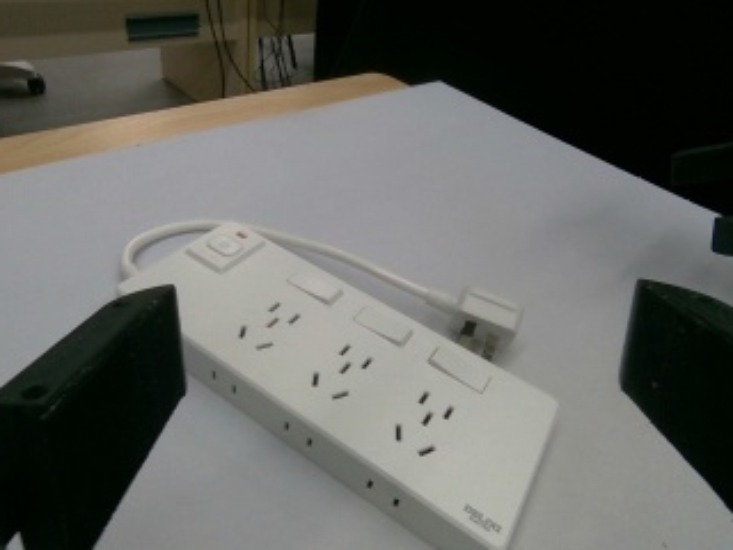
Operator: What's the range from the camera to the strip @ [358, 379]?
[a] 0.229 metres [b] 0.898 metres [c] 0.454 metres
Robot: a
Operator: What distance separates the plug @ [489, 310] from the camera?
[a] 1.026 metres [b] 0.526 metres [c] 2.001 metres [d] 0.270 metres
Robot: d
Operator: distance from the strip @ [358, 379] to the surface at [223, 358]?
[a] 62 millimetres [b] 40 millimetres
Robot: a
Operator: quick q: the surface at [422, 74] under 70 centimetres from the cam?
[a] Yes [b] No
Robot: b
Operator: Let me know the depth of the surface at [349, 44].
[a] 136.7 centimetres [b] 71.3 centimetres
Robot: a
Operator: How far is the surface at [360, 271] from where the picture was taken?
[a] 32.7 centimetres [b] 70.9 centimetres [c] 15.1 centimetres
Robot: a
